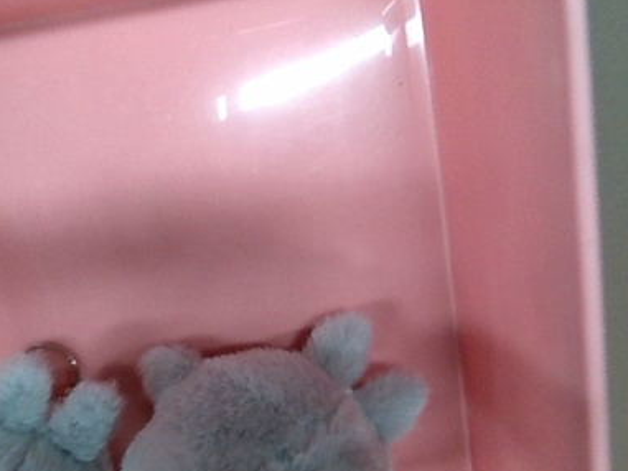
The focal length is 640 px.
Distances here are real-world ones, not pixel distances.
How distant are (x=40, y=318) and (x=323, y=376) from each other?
0.367 feet

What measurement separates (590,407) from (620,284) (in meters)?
0.114

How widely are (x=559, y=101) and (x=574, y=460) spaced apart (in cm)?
8.5

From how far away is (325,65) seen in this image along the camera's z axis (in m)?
0.224

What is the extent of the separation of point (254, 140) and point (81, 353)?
0.346 feet

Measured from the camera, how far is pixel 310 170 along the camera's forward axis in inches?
9.08

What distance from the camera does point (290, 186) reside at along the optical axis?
232 millimetres

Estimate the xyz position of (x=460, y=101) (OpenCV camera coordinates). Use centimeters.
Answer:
(4.3, -4.0, 19.5)

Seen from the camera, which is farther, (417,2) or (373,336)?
(373,336)

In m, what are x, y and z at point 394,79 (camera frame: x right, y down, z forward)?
(0.028, -0.053, 0.225)

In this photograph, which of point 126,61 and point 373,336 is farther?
point 373,336

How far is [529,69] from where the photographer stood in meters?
0.144

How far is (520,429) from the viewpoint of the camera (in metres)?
0.188

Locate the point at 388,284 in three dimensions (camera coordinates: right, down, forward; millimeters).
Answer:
(27, 18, 239)

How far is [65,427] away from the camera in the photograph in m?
0.210

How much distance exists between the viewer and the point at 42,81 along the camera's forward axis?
222 millimetres

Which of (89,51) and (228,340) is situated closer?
(89,51)

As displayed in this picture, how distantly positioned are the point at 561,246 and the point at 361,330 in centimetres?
9.9

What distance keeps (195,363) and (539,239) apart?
12.8cm

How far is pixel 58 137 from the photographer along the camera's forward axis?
22.6cm

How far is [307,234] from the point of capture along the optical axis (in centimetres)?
23.5
